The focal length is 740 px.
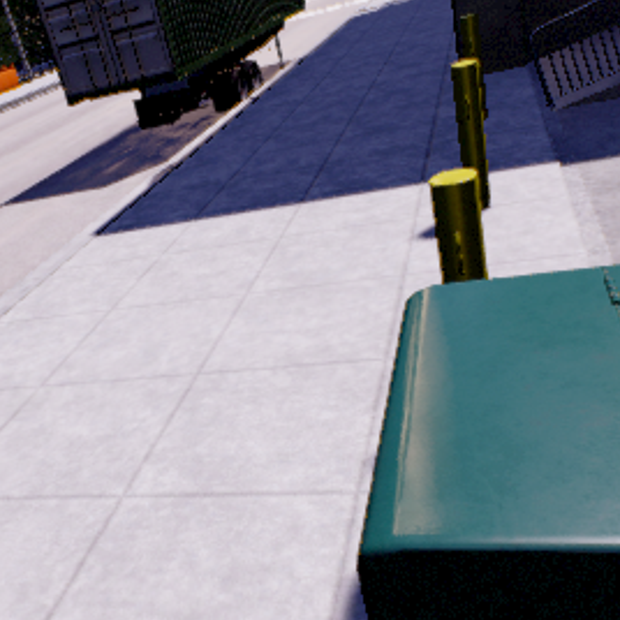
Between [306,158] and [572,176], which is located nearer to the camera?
[572,176]

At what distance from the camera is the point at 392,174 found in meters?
8.16

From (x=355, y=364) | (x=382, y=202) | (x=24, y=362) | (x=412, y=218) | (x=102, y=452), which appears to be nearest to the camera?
(x=102, y=452)

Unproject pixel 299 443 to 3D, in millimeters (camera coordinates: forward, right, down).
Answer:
(3907, -71, 717)

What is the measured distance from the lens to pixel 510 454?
1.81 m

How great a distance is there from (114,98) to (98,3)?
13.2m

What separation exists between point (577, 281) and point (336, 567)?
146 cm

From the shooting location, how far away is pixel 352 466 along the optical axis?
3.64m

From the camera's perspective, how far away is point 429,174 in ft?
25.8

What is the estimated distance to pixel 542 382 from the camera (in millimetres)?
2050

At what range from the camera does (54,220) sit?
10942mm

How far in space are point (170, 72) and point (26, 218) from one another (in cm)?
365

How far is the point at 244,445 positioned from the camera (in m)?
3.99

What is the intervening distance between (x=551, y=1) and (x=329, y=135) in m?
4.19

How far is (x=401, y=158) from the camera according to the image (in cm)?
868

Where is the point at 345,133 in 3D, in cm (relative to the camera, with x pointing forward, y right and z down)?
(1056, 44, -241)

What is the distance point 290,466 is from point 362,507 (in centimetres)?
52

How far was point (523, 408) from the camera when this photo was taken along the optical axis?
1.96 m

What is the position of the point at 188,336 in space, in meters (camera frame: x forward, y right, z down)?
(5.44, -0.92, 0.21)

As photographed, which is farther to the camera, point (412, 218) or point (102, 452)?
point (412, 218)

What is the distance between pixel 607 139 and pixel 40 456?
6.20 metres

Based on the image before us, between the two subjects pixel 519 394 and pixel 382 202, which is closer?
pixel 519 394

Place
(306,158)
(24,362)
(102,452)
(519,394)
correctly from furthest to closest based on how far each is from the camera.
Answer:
(306,158)
(24,362)
(102,452)
(519,394)
